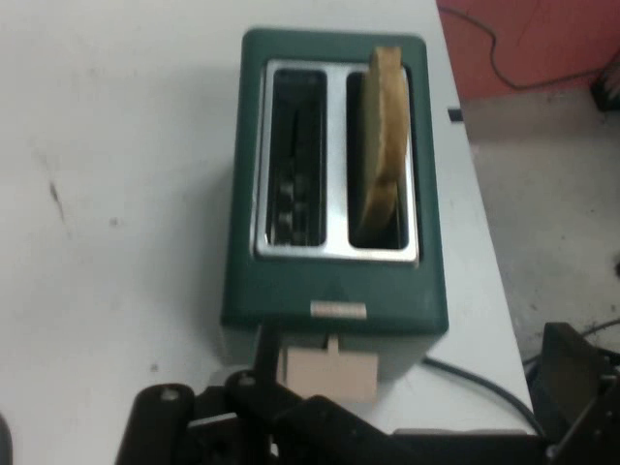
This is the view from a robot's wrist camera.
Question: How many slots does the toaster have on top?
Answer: two slots

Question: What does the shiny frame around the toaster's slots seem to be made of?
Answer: metal

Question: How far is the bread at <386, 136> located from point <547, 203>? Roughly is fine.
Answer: 1072 mm

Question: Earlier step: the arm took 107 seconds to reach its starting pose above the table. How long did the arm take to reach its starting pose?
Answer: It took 107 seconds to reach its starting pose.

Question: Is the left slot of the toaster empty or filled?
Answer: empty

